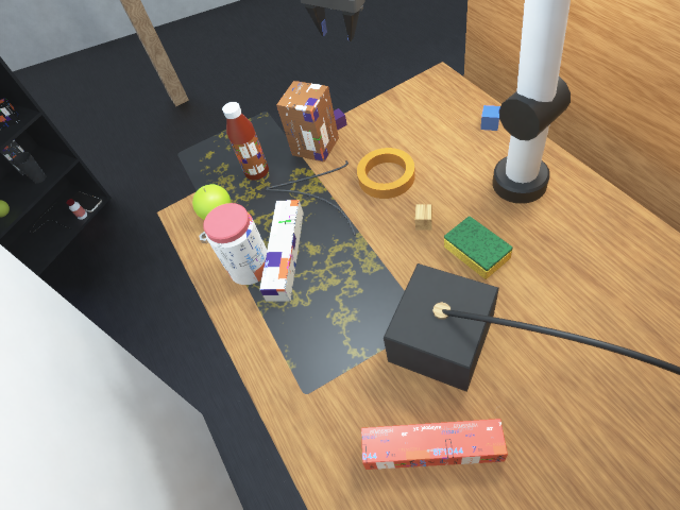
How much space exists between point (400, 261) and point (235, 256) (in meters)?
0.270

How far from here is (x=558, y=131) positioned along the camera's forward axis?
1.037 metres

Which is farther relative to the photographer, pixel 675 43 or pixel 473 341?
pixel 675 43

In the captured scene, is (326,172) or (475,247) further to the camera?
(326,172)

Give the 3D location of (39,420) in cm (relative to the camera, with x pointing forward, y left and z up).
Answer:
(69.3, 40.7, -22.4)

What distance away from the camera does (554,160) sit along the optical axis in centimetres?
92.7

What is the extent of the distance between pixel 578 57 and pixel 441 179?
31.2 centimetres

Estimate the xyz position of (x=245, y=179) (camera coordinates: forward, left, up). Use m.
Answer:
(1.022, 0.188, 0.152)

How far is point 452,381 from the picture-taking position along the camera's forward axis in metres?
0.707

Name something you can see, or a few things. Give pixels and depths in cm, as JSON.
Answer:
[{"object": "cube", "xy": [490, 118], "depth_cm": 97.2}, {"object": "box", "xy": [434, 444], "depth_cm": 64.5}, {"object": "block", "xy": [423, 217], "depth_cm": 86.2}, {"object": "bottle", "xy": [244, 142], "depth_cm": 93.8}]

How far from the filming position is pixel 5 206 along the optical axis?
1945 millimetres

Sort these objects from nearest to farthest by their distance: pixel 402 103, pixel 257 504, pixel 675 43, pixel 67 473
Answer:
pixel 67 473, pixel 675 43, pixel 402 103, pixel 257 504

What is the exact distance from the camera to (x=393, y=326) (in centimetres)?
69.4

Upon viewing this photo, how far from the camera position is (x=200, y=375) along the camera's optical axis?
1.742 metres

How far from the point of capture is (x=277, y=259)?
847mm

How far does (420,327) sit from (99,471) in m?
0.532

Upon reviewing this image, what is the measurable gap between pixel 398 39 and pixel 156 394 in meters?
2.153

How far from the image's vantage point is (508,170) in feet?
2.844
